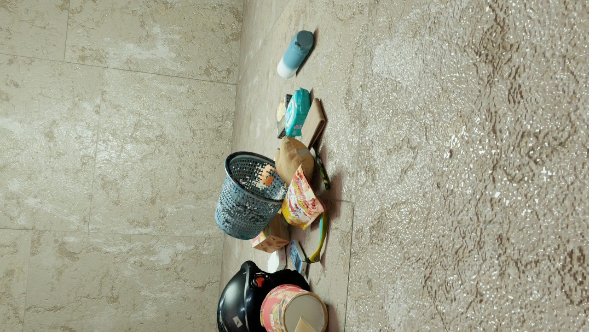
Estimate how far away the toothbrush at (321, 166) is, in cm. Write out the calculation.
Edges: (313, 145), (329, 189)
Actual size across the line of sight ~ 11.4 cm
Size in the image = sqrt((329 - 313)**2 + (189 - 145)**2) = 47 px
Focal length ~ 420 px
Distance from the camera = focal length * actual size / size in the image = 420 * 11.4 / 47 = 101.9 cm
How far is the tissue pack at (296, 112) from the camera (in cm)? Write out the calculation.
Edges: (304, 88), (289, 136)
Actual size across the line of sight ~ 14.7 cm
Size in the image = sqrt((304 - 289)**2 + (136 - 88)**2) = 50 px
Distance from the camera = focal length * actual size / size in the image = 420 * 14.7 / 50 = 123.5 cm
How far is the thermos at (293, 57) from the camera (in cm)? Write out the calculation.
Edges: (309, 31), (282, 77)
Actual size across the line of sight ~ 16.6 cm
Size in the image = sqrt((309 - 282)**2 + (77 - 31)**2) = 53 px
Distance from the camera = focal length * actual size / size in the image = 420 * 16.6 / 53 = 131.5 cm
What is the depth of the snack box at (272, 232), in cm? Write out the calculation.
Edges: (283, 215), (252, 247)
Actual size across the line of sight ~ 13.8 cm
Size in the image = sqrt((283 - 252)**2 + (247 - 215)**2) = 45 px
Distance from the camera = focal length * actual size / size in the image = 420 * 13.8 / 45 = 128.8 cm
